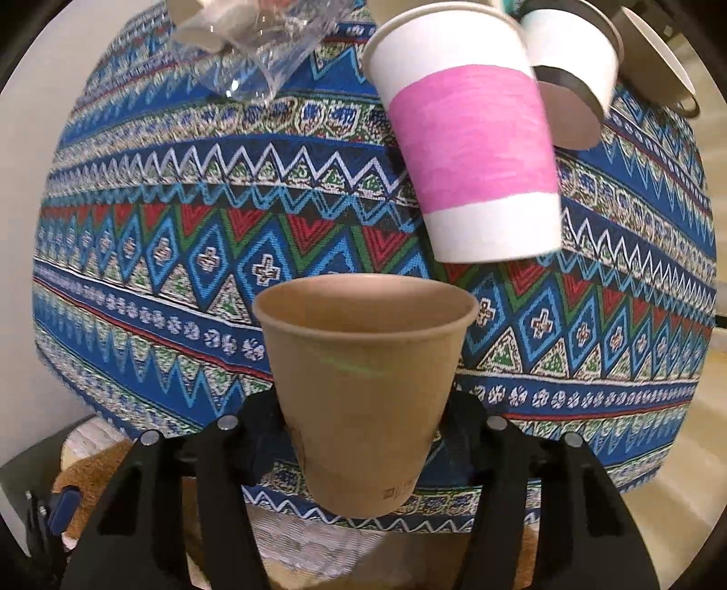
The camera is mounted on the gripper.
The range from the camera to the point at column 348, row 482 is 7.7 cm.
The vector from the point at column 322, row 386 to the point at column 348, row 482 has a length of 4.2 cm.
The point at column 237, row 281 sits 13.3 cm from the camera.
